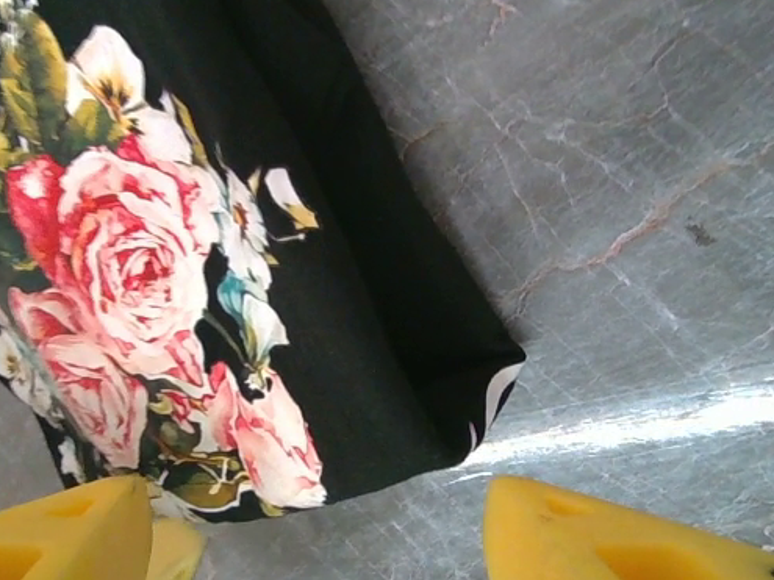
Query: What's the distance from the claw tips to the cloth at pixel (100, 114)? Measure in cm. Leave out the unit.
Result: 14.5
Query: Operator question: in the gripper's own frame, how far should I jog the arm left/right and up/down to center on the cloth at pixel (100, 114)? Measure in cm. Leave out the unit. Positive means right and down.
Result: (-6.7, -3.4)
